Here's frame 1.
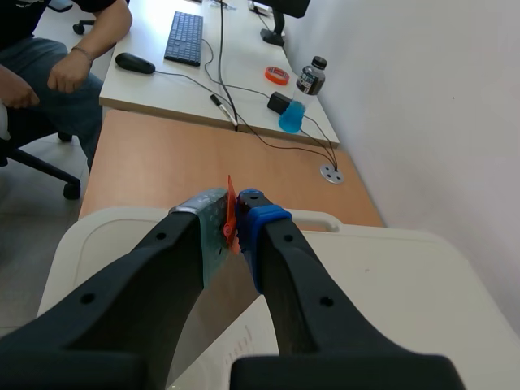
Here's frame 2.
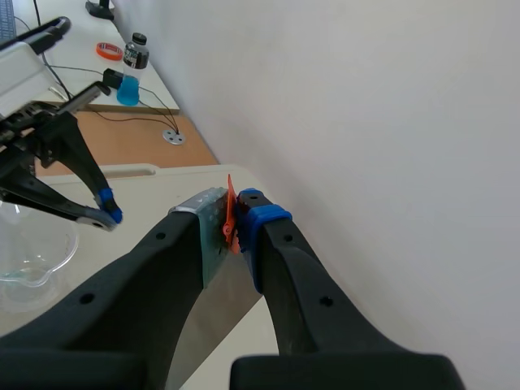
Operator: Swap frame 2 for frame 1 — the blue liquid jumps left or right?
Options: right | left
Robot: right
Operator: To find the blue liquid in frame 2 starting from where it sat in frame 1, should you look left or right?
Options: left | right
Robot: left
